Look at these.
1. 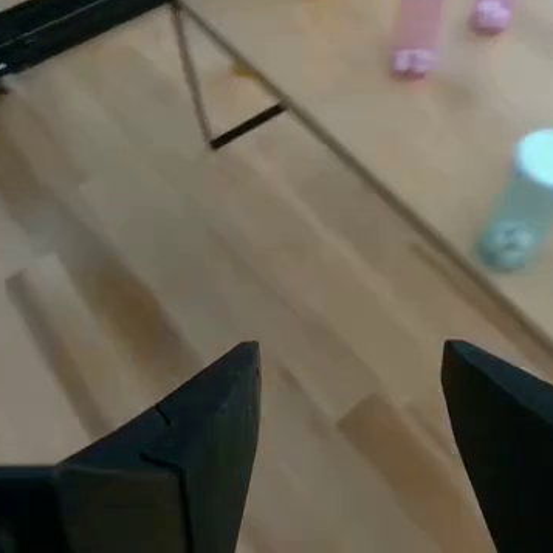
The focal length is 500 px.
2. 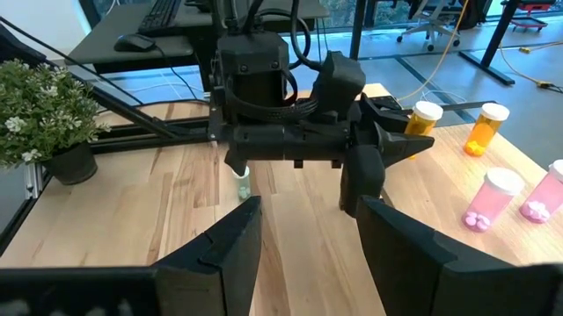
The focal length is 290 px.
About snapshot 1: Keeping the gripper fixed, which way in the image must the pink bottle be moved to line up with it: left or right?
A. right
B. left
B
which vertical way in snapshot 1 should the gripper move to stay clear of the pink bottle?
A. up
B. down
B
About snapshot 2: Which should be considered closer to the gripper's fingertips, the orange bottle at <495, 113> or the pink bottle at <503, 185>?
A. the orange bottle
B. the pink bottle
B
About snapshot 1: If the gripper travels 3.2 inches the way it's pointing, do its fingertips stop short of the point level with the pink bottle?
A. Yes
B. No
A
